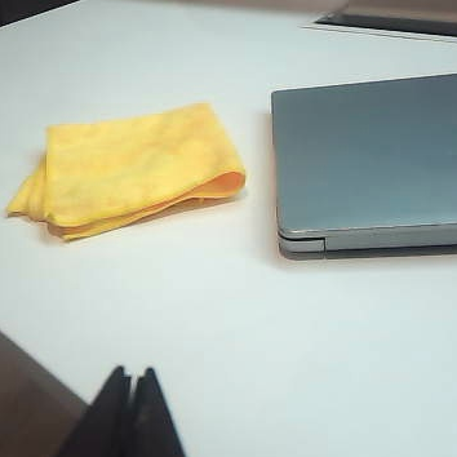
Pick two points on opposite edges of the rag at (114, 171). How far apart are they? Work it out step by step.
True size: about 17.8 cm
Opposite edges: (18, 191), (235, 148)
Size in pixels = sqrt((235 - 18)^2 + (191 - 148)^2) = 221 px
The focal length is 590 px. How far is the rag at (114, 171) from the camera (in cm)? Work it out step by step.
Depth = focal length * true size / size in pixels = 590 * 17.8 / 221 = 47.5 cm
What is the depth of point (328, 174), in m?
0.398
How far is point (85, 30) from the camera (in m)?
0.906
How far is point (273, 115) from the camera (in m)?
0.496
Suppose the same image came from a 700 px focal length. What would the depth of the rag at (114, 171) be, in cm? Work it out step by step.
Depth = focal length * true size / size in pixels = 700 * 17.8 / 221 = 56.4 cm
